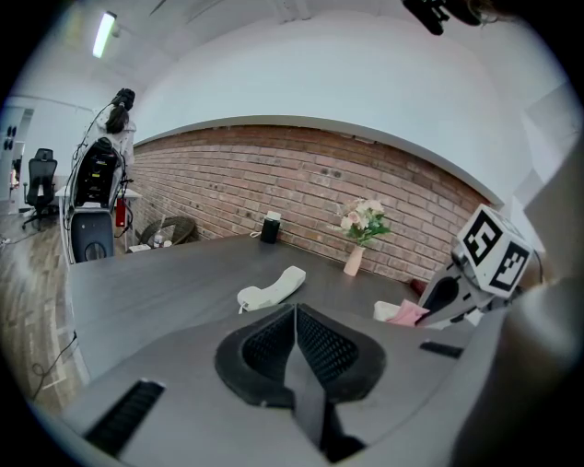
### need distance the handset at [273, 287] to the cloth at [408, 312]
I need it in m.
0.265

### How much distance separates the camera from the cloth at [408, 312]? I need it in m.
0.163

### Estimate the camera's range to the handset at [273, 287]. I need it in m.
0.300

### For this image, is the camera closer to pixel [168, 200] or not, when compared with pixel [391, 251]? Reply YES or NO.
NO

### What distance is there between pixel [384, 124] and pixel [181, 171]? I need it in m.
1.563

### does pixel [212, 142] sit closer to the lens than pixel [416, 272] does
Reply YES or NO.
NO

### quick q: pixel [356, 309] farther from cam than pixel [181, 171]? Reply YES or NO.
NO

